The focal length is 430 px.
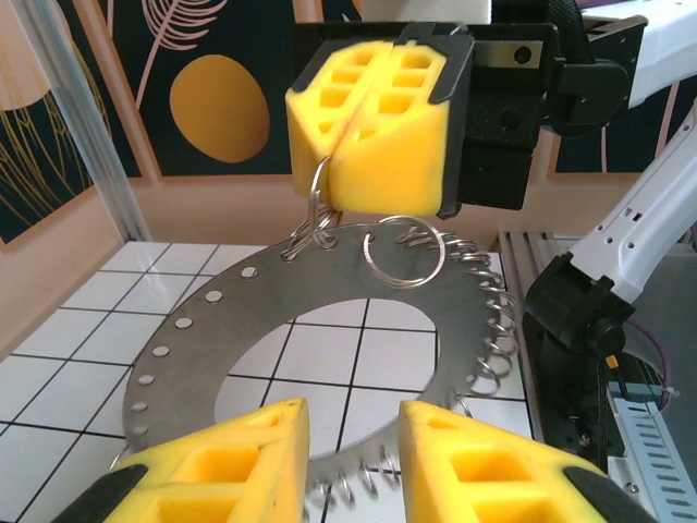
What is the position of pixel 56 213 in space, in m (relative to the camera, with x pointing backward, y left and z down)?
(-0.734, 0.500, -0.088)

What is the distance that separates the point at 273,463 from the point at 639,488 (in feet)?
1.528

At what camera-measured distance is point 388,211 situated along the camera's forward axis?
122mm

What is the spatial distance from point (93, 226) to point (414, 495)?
35.44 inches

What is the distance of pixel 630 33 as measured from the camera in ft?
0.798

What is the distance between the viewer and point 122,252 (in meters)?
0.817

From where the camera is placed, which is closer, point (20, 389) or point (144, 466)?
point (144, 466)

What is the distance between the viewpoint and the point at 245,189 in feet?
2.646

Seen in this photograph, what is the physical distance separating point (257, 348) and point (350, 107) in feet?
1.642

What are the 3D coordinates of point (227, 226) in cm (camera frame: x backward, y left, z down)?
(-85.8, 23.8, -7.5)

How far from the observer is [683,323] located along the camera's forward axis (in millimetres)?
547

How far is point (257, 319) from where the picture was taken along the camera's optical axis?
12.8 centimetres

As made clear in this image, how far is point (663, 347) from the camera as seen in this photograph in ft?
1.618

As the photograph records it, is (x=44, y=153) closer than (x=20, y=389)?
No

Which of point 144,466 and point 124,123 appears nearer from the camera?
point 144,466

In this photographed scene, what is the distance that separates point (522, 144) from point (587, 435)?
38.3 centimetres

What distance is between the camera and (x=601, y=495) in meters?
0.058
